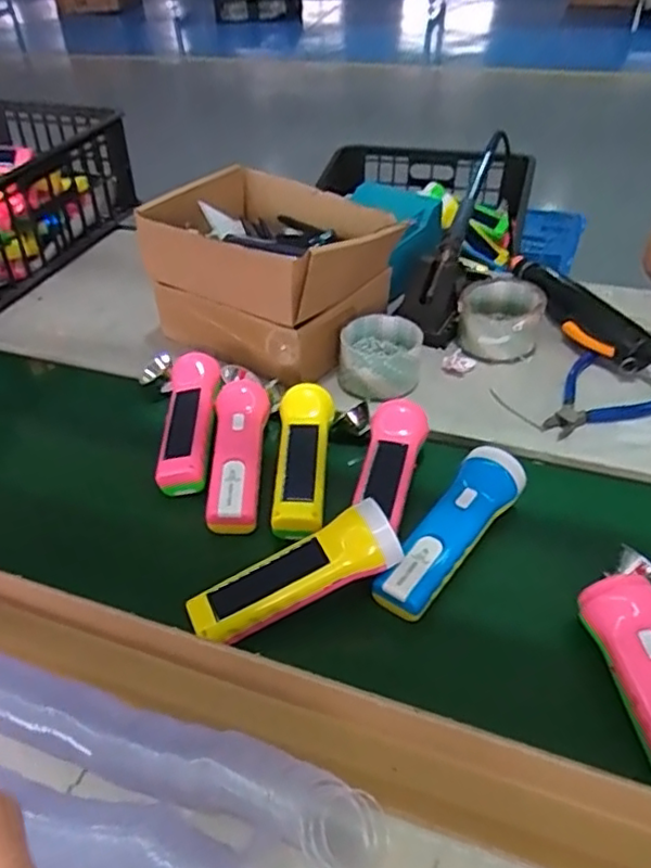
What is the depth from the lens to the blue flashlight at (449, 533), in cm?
53.0
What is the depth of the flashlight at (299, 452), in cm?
59.2
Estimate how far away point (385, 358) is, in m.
0.657
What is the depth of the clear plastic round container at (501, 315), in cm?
71.8
